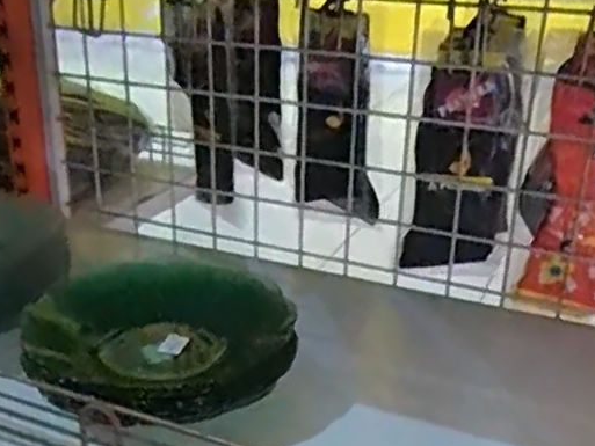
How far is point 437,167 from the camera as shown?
68.8cm

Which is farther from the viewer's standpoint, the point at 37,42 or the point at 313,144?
the point at 37,42

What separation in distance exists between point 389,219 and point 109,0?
35.5 centimetres

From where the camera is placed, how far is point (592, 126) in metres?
0.628

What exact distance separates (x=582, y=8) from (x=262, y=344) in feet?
1.161

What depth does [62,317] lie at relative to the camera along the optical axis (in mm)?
547

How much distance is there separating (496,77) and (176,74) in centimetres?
33.8

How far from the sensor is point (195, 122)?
83.9cm

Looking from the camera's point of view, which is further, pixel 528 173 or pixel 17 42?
pixel 17 42

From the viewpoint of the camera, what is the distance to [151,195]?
3.614 feet

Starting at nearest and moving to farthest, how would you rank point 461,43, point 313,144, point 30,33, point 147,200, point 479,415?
1. point 479,415
2. point 461,43
3. point 313,144
4. point 30,33
5. point 147,200

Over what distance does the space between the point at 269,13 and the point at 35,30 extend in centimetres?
25.1

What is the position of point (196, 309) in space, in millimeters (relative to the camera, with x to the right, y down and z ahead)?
(-76, 65, 567)

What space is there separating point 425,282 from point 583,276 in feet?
0.458

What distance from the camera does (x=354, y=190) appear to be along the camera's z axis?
72.8 cm

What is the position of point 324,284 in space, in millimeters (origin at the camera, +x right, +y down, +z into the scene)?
(26, 60, 744)

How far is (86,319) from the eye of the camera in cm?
55.9

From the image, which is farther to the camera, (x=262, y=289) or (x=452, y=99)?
(x=452, y=99)

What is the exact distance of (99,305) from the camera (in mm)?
566

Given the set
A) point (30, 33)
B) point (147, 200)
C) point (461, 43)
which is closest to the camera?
point (461, 43)

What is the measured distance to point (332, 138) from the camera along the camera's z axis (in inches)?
28.63

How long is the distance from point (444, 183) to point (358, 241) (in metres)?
0.106

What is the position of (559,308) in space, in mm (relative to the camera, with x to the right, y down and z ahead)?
(234, 77, 680)
